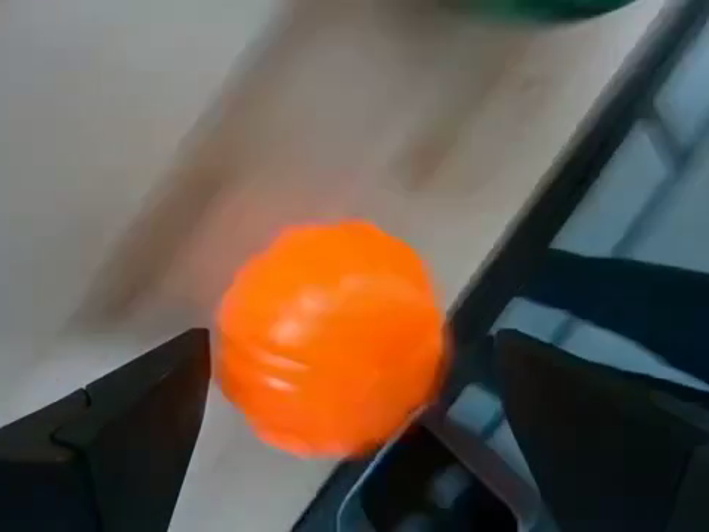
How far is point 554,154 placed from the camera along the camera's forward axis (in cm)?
14.0

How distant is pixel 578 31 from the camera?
0.422 feet

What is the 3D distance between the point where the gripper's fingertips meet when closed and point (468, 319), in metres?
0.049

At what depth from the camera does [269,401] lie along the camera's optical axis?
104mm

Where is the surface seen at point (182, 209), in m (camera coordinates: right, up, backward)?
(-0.035, 0.011, -0.094)

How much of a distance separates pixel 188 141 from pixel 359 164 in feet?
0.128

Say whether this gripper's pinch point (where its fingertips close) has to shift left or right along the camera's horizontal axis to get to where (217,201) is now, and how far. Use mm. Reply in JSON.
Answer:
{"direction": "left", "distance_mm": 30}

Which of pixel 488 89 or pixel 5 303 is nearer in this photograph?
pixel 5 303

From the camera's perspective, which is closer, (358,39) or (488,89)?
(358,39)

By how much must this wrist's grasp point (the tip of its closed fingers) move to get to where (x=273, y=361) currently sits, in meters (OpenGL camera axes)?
(-0.020, 0.000, 0.007)

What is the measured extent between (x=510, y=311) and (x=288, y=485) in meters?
0.086

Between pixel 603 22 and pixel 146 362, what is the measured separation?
141 mm

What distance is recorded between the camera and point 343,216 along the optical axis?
11.3 cm

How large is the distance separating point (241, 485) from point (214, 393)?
3.3 centimetres

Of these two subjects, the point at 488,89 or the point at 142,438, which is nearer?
the point at 142,438

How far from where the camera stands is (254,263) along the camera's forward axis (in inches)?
4.16

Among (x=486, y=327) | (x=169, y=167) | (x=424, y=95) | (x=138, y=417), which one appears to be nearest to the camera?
(x=138, y=417)

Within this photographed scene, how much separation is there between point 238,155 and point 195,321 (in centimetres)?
3.8

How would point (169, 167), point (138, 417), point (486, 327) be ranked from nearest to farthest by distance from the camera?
point (138, 417), point (169, 167), point (486, 327)

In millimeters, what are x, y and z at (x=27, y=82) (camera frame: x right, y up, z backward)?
(-54, 30, -74)

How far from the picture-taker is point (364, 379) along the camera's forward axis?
0.357 ft

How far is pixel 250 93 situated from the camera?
93mm

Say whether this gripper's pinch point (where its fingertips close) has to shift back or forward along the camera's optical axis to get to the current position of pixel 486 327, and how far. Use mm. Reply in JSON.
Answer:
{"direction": "forward", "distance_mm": 41}

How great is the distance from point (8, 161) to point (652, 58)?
0.167m

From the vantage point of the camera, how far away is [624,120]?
15.1 cm

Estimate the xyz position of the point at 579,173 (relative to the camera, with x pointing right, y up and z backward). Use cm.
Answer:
(6.8, 2.8, -14.9)

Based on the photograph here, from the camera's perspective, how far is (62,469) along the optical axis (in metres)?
0.051
